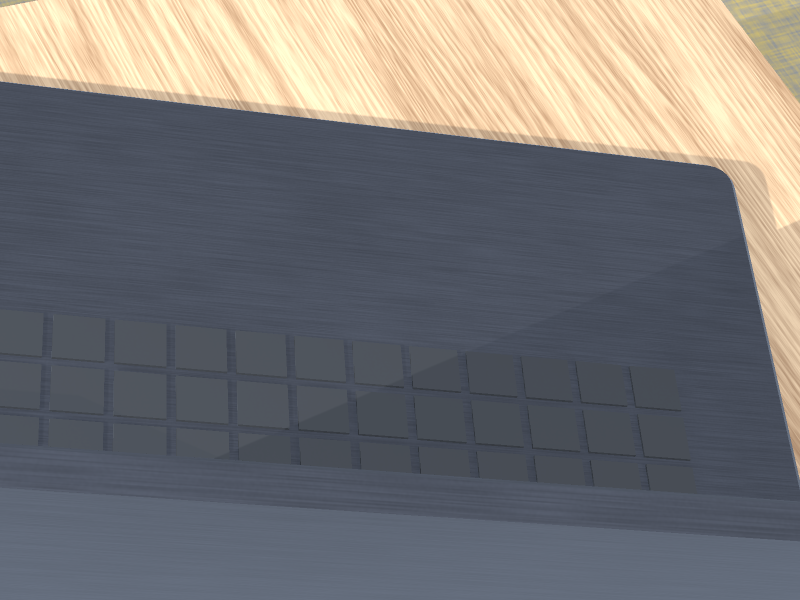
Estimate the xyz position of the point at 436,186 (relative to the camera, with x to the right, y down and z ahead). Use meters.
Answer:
(0.013, -0.039, 0.669)

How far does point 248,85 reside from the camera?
0.691m

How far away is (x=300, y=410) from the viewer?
599mm

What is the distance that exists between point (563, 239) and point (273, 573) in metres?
0.311

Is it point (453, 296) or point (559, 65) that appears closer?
point (453, 296)

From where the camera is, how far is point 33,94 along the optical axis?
25.46 inches

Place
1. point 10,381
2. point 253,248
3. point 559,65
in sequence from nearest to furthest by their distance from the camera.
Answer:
point 10,381 → point 253,248 → point 559,65

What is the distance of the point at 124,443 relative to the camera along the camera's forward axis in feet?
1.888

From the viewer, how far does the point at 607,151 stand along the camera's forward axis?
718 millimetres

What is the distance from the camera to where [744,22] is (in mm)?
2142

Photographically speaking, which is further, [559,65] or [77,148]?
[559,65]

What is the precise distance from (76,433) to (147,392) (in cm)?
2.7

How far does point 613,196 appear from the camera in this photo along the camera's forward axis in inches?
27.10

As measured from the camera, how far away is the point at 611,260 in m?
0.670

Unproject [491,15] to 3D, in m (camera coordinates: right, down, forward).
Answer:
(0.035, -0.110, 0.745)

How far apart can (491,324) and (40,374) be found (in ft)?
0.494

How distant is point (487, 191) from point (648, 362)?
83 millimetres

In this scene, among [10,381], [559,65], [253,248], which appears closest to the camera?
[10,381]

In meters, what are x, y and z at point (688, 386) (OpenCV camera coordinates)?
(0.096, 0.029, 0.646)

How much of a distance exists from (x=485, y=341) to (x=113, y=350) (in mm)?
123

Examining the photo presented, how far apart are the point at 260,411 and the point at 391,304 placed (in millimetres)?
65

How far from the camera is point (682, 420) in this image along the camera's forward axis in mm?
635

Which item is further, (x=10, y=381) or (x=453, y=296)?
(x=453, y=296)
